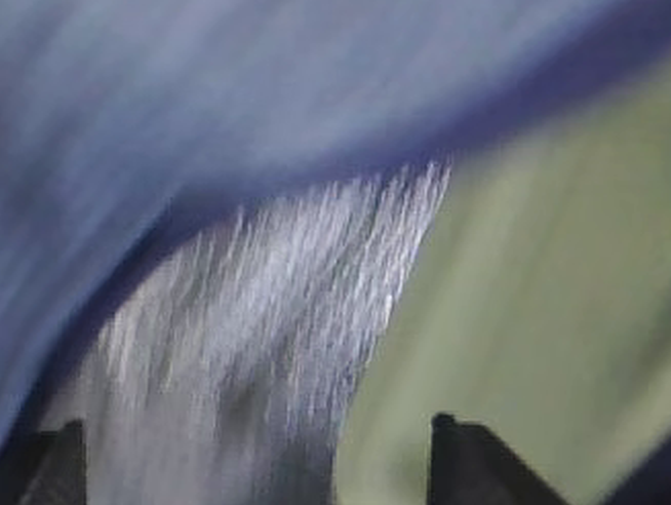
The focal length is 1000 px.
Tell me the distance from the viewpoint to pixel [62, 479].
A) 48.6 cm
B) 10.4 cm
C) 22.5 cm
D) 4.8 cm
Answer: B
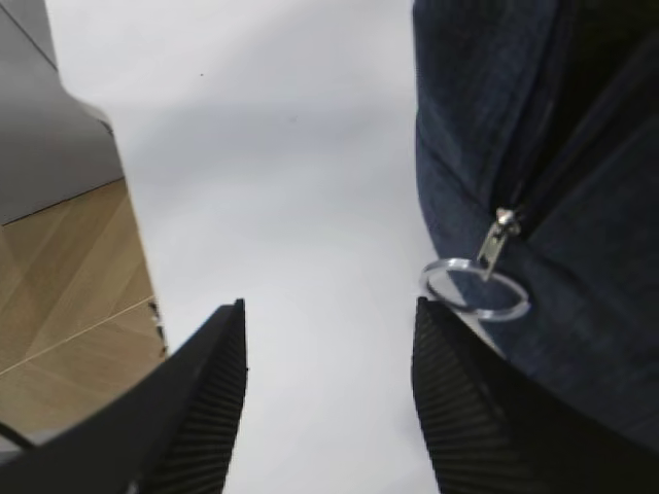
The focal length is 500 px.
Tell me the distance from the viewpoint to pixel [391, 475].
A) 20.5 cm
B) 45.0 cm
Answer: A
